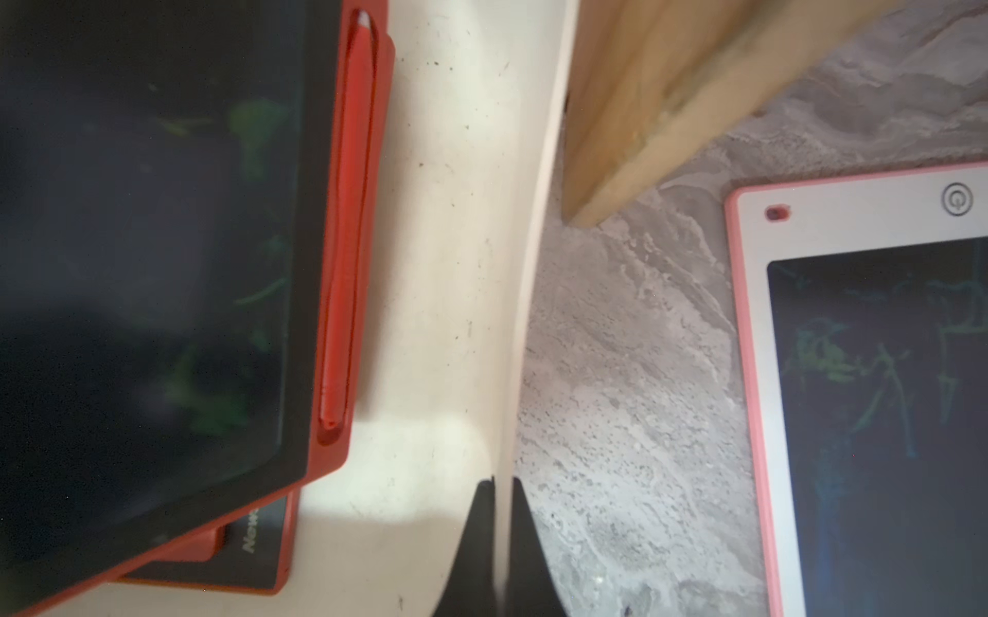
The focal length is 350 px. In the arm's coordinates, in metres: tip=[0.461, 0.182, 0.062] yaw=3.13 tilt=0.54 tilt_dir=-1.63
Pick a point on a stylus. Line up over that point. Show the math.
Stylus: pixel (334, 386)
Spot straight below the gripper: (493, 446)
Offset right in the picture ≈ -0.048 m
Offset up in the picture ≈ 0.027 m
Picture right, in the arm's axes = (cos(yaw), sin(yaw)) = (cos(3.13), sin(3.13)) = (-1.000, 0.012)
Picture up, in the arm's axes = (-sin(yaw), cos(yaw)) = (-0.012, -1.000)
Move = offset right × picture right + offset up × picture up = -0.048 × (-1.000, 0.012) + 0.027 × (-0.012, -1.000) = (0.048, -0.028) m
Target = tip + move = (0.461, 0.182) + (0.048, -0.028) = (0.509, 0.154) m
Distance to move = √(0.048² + (-0.028)²) = 0.056 m
Lined up before moving (within 0.02 m)? 0.056 ≥ 0.02, so no
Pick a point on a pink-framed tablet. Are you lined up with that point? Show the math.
Pink-framed tablet: pixel (859, 258)
Spot straight below the gripper: (493, 446)
Offset right in the picture ≈ 0.149 m
Offset up in the picture ≈ 0.072 m
Picture right, in the arm's axes = (cos(yaw), sin(yaw)) = (cos(3.13), sin(3.13)) = (-1.000, 0.012)
Picture up, in the arm's axes = (-sin(yaw), cos(yaw)) = (-0.012, -1.000)
Move = offset right × picture right + offset up × picture up = 0.149 × (-1.000, 0.012) + 0.072 × (-0.012, -1.000) = (-0.150, -0.070) m
Target = tip + move = (0.461, 0.182) + (-0.150, -0.070) = (0.311, 0.112) m
Distance to move = √((-0.150)² + (-0.070)²) = 0.166 m
Lined up (within 0.02 m)? 0.166 ≥ 0.02, so no
